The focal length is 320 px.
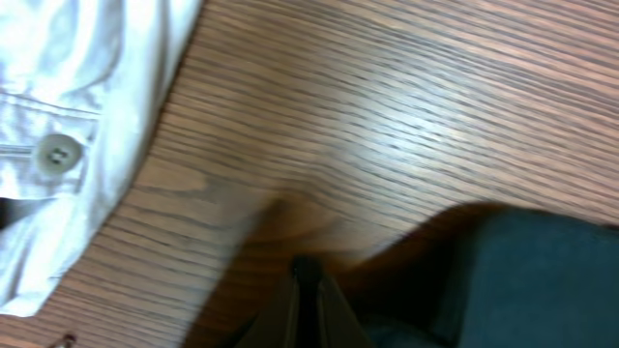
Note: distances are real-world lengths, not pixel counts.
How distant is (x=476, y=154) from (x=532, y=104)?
33 millimetres

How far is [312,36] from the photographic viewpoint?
140 millimetres

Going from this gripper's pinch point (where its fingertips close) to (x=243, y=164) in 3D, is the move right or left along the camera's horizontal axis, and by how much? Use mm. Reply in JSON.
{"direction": "left", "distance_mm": 31}

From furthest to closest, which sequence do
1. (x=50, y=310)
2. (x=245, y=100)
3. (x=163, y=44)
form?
1. (x=50, y=310)
2. (x=245, y=100)
3. (x=163, y=44)

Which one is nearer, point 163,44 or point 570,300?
point 163,44

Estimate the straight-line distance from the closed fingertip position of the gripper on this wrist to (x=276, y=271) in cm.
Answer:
7.0

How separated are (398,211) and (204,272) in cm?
10.4

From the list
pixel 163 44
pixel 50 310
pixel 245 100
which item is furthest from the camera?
pixel 50 310

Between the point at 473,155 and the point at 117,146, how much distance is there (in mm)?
157

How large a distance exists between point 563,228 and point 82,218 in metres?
0.22

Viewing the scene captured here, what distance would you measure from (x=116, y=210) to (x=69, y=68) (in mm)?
76

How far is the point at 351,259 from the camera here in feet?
0.52

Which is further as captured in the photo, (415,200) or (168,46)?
(415,200)

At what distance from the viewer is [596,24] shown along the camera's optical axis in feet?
0.45

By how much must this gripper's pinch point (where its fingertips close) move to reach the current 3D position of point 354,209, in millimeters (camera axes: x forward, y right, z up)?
(59, 22, 17)

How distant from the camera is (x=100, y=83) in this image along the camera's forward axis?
0.12 meters

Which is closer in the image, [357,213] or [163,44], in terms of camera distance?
[163,44]

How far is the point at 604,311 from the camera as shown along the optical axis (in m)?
0.15

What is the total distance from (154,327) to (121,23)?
5.90 inches

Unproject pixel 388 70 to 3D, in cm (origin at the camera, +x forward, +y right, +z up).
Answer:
(14.2, 3.5, 4.7)

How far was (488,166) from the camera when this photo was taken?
148mm

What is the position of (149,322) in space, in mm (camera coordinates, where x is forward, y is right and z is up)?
(169, -87, -80)

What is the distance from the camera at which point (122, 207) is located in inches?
6.18

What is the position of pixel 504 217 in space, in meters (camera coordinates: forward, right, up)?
(0.150, 0.093, -0.020)

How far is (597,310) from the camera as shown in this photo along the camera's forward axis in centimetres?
15.3

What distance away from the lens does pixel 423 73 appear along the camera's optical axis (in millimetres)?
141

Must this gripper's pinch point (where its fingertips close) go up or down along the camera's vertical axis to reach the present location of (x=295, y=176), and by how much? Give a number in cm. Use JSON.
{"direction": "up", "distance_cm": 3.3}
